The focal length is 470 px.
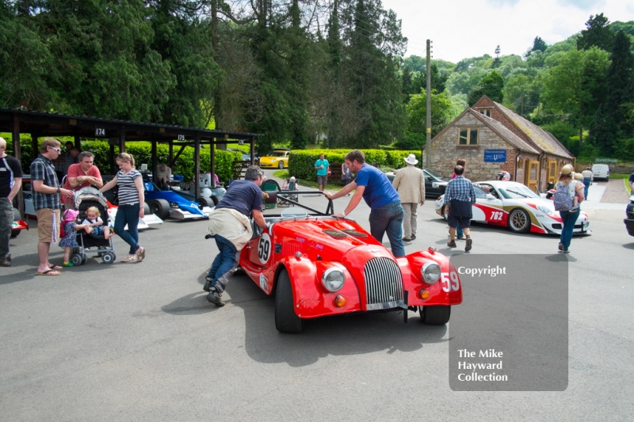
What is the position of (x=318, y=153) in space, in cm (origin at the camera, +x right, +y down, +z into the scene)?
(7, -349, 2881)

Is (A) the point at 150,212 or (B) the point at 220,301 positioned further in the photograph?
(A) the point at 150,212

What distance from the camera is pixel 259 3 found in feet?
114

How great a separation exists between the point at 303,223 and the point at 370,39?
1730 inches

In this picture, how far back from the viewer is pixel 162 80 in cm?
2169

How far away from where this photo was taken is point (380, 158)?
103 feet

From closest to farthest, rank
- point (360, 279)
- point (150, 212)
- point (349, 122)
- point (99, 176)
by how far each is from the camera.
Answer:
point (360, 279)
point (99, 176)
point (150, 212)
point (349, 122)

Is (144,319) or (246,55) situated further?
(246,55)

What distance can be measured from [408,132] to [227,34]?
3241cm

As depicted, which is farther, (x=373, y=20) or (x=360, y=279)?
(x=373, y=20)

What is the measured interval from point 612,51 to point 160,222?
6817cm

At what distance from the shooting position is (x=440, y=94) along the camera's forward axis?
197 feet

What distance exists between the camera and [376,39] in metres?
46.4

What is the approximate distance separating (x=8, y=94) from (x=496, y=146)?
1077 inches

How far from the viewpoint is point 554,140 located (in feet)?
169

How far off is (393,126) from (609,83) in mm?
35536

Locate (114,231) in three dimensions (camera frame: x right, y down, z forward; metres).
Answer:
(-3.52, 0.36, 8.20)

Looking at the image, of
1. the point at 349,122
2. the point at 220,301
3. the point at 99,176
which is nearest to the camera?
the point at 220,301

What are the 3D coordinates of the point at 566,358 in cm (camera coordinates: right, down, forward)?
(221, 131, 418)

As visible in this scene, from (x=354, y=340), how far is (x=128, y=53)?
19.4 m

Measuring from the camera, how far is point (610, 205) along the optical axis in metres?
22.8

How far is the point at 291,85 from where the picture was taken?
37.2 meters

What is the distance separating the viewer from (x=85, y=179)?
7.70 m
